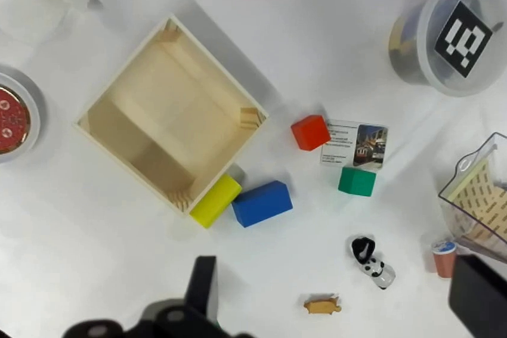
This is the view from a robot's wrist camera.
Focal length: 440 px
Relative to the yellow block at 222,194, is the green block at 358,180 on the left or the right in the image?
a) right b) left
a)
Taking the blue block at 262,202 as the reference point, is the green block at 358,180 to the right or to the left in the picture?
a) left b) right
b)
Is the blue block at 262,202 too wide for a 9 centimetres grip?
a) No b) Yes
a)
